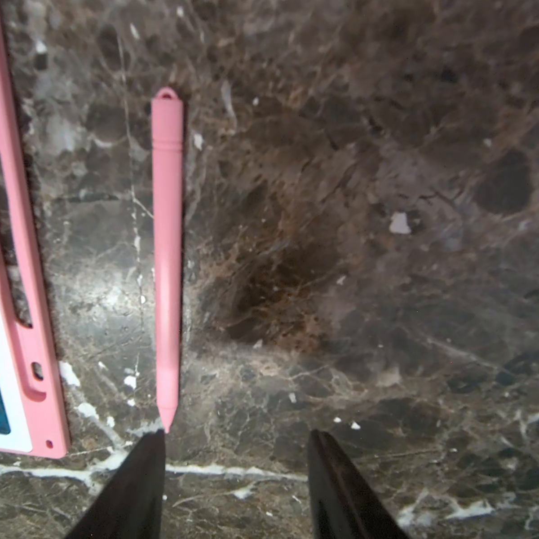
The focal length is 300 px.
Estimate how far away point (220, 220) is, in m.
0.099
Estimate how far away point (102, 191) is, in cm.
9.8
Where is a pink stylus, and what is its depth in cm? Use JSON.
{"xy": [167, 107], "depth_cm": 8.5}
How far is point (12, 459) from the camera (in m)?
0.149
